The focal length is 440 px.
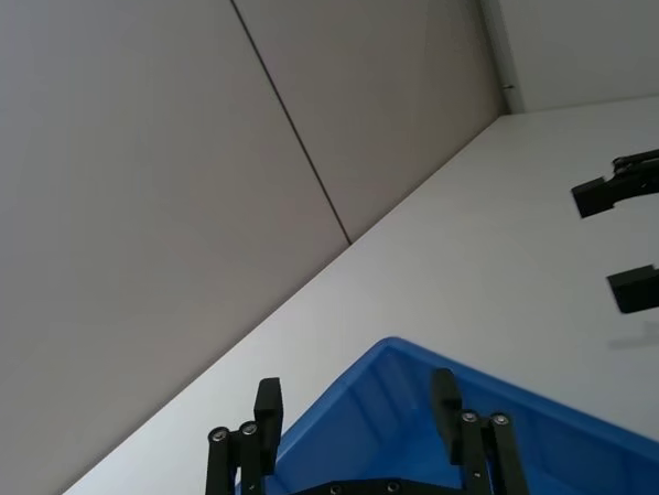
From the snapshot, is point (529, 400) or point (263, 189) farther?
point (263, 189)

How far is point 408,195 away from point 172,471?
49.9 centimetres

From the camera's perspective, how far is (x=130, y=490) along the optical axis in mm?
402

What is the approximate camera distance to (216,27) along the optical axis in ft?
1.590

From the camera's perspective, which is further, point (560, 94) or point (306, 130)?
point (560, 94)

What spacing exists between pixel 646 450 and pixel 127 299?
449 mm

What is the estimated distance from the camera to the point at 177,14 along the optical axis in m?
0.459

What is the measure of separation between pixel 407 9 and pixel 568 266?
0.457 metres

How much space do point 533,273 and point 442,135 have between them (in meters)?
0.377

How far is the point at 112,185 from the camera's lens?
44.2cm

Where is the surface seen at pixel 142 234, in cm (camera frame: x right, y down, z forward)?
(-20.0, -1.4, 46.4)

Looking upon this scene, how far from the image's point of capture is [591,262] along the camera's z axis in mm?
400

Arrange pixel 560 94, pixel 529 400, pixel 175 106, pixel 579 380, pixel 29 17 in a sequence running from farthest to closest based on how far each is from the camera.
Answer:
1. pixel 560 94
2. pixel 175 106
3. pixel 29 17
4. pixel 579 380
5. pixel 529 400

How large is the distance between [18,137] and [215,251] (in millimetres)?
220

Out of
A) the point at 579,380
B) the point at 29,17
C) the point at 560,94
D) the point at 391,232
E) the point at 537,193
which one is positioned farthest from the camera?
the point at 560,94

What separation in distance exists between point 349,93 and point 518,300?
0.365 m

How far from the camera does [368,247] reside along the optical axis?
23.71 inches

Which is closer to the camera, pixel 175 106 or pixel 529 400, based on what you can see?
pixel 529 400

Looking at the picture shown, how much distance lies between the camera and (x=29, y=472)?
0.425m

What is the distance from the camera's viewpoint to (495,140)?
2.409ft

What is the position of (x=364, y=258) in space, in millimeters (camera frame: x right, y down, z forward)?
(46, 15, 582)

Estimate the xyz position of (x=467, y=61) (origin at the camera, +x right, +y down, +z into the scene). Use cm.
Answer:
(23.9, -32.2, 74.3)

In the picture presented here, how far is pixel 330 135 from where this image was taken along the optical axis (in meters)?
0.595
